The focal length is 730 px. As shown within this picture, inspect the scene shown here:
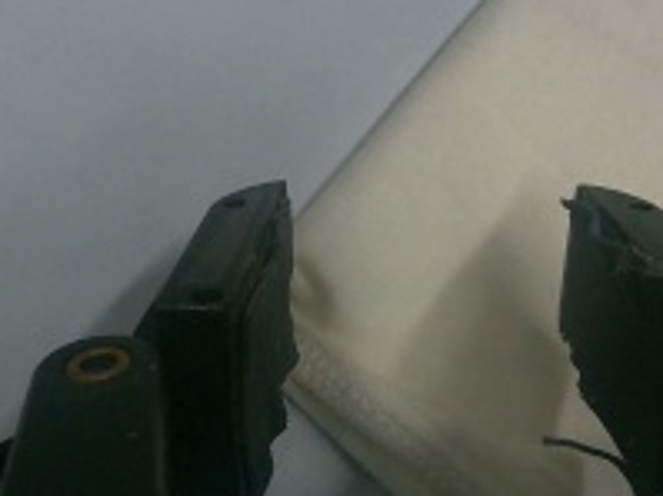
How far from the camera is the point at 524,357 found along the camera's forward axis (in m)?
0.11

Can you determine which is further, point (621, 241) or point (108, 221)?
point (108, 221)

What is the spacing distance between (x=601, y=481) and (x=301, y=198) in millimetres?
62

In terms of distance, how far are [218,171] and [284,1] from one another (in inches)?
1.49

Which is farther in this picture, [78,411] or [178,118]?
[178,118]

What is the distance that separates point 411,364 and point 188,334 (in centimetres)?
4.6

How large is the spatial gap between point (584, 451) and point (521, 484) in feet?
0.04

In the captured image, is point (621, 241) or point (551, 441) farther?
point (551, 441)

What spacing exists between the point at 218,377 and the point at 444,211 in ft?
0.19

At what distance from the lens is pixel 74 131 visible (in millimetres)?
119

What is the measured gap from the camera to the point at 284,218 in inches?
4.01

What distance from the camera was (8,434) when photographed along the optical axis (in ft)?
0.33

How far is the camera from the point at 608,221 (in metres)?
0.09

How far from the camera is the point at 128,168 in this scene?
0.384 ft

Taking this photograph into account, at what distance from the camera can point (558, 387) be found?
0.11 m

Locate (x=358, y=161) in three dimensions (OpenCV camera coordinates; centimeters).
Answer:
(0.5, -1.5, 12.1)

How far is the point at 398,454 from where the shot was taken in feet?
0.34

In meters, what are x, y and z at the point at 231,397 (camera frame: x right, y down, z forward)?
(-0.010, 0.015, 0.072)

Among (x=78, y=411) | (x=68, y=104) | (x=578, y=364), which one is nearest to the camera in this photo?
(x=78, y=411)

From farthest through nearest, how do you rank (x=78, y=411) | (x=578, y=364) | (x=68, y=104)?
(x=68, y=104), (x=578, y=364), (x=78, y=411)

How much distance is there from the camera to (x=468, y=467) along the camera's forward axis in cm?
10.3

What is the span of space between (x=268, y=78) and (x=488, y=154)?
41mm

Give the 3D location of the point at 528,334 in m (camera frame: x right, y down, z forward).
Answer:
(0.031, 0.013, 0.111)
